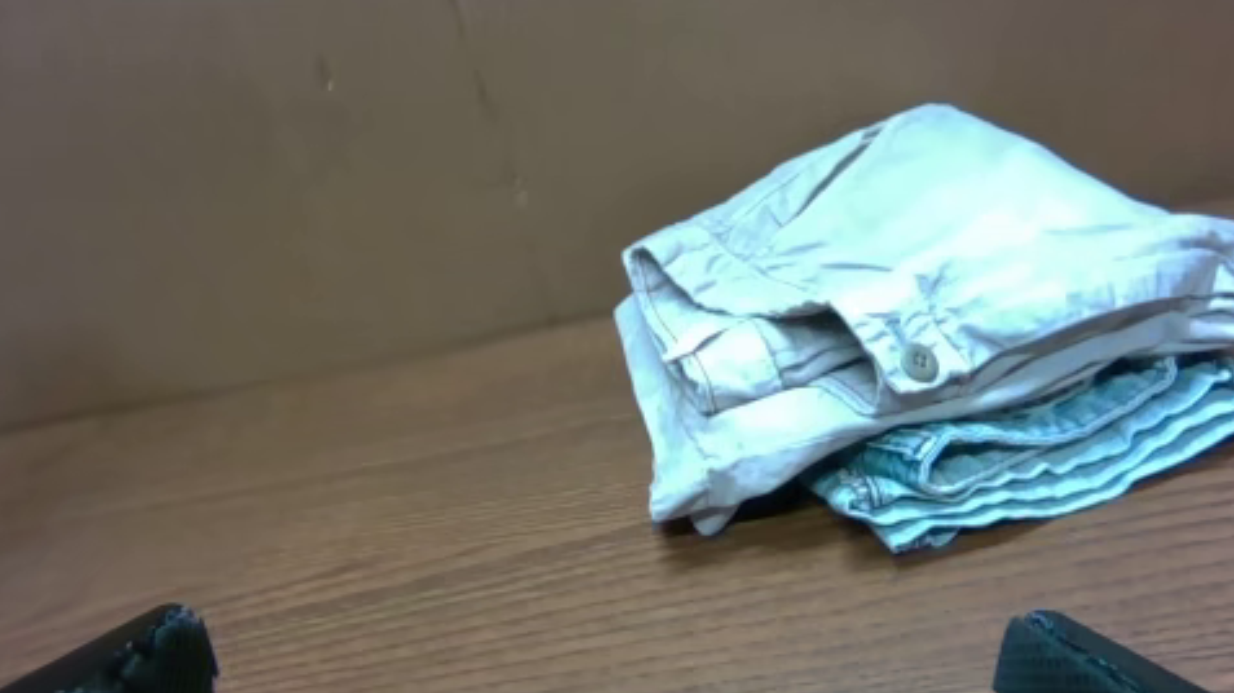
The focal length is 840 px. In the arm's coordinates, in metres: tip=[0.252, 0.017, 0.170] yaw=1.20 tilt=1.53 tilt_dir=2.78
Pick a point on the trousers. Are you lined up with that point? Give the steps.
Trousers: at (950, 272)
Spot straight below the gripper: below the image
Offset right in the image ≈ 0.129 m
Offset up in the image ≈ 0.269 m
Image right, in the arm's axes = (cos(yaw), sin(yaw)) = (cos(1.20), sin(1.20)) = (0.362, 0.932)
Image up, in the arm's axes = (-sin(yaw), cos(yaw)) = (-0.932, 0.362)
Move = offset right · image right + offset up · image up = 0.129 · (0.362, 0.932) + 0.269 · (-0.932, 0.362) = (-0.204, 0.218) m
Goal = tip + move = (0.252, 0.017) + (-0.204, 0.218) = (0.048, 0.235) m
Length of the move = √((-0.204)² + 0.218²) = 0.299 m
Lined up (within 0.02 m)? 0.299 ≥ 0.02, so no
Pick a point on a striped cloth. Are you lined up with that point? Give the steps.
Striped cloth: at (1054, 446)
Spot straight below the gripper: below the image
Offset right in the image ≈ 0.154 m
Offset up in the image ≈ 0.227 m
Image right, in the arm's axes = (cos(yaw), sin(yaw)) = (cos(1.20), sin(1.20)) = (0.362, 0.932)
Image up, in the arm's axes = (-sin(yaw), cos(yaw)) = (-0.932, 0.362)
Move = offset right · image right + offset up · image up = 0.154 · (0.362, 0.932) + 0.227 · (-0.932, 0.362) = (-0.156, 0.226) m
Goal = tip + move = (0.252, 0.017) + (-0.156, 0.226) = (0.096, 0.243) m
Length of the move = √((-0.156)² + 0.226²) = 0.275 m
Lined up (within 0.02 m)? 0.275 ≥ 0.02, so no
